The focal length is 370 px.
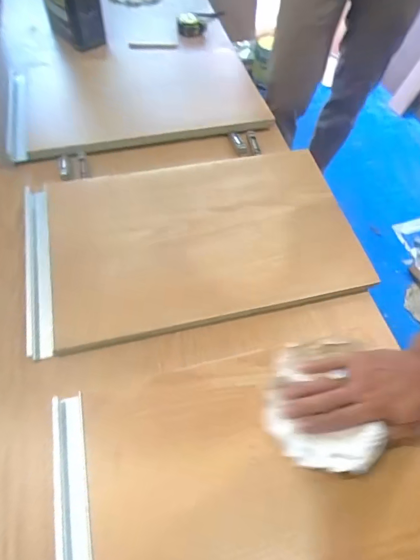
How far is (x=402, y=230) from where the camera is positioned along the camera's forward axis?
1.509 metres

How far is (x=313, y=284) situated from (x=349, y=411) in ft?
0.686

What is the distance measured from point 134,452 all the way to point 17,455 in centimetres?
15.1

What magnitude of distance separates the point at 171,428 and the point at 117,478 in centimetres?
8.1

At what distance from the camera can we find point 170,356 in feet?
1.710

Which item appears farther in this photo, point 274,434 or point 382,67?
point 382,67

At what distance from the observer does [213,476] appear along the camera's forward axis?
439mm

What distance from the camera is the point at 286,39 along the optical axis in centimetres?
97.3

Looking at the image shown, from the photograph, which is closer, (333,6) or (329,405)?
(329,405)

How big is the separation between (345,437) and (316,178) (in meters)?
0.470

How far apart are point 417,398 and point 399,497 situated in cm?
11.5

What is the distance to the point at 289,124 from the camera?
1101 millimetres

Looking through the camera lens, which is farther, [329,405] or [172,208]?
[172,208]

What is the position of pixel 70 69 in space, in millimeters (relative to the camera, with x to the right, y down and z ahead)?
(-354, -536, 950)

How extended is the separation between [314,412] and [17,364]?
1.307 feet

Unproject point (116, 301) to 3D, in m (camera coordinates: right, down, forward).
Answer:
(-0.142, 0.033, 0.563)

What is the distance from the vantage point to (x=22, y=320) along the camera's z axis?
1.787 ft

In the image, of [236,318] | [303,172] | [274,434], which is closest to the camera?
[274,434]

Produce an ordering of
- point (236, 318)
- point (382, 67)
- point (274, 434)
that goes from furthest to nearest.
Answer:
1. point (382, 67)
2. point (236, 318)
3. point (274, 434)

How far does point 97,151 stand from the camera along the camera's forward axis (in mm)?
751

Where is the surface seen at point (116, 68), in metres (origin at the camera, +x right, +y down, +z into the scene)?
(-0.234, -0.527, 0.929)

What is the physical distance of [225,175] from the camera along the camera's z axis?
2.275 ft

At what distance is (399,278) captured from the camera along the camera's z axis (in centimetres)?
137.1
